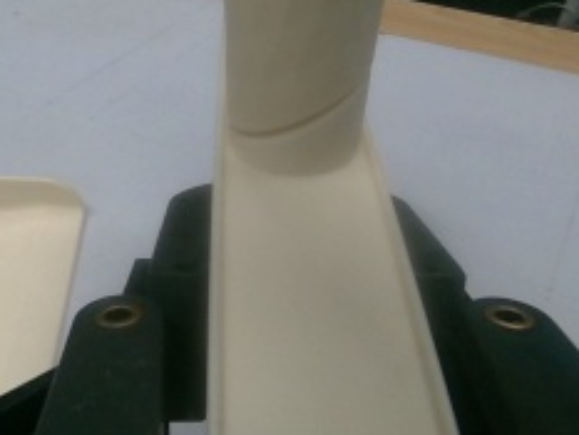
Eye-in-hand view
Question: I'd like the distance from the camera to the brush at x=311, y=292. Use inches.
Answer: Around 3.1 inches

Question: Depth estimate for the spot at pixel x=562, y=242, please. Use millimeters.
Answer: Around 202 millimeters

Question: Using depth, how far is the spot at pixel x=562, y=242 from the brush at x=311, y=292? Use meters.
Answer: Around 0.154 meters

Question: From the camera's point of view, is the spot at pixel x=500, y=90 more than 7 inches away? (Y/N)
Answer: Y

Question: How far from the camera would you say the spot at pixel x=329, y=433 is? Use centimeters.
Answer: Around 6.4 centimeters

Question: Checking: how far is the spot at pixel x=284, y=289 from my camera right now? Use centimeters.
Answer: Around 8.0 centimeters

